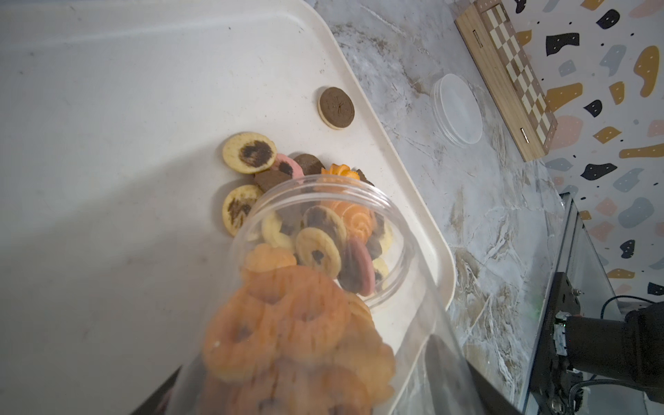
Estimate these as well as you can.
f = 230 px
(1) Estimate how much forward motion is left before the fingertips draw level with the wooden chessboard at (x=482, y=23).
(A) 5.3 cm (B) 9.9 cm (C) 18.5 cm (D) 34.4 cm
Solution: (D)
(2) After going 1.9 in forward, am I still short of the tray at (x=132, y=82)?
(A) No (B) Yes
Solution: (B)
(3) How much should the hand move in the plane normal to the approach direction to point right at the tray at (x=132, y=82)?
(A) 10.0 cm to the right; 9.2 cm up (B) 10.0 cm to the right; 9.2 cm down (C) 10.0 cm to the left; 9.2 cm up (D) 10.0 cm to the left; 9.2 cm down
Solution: (C)
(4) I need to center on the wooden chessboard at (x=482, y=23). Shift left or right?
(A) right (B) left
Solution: (A)
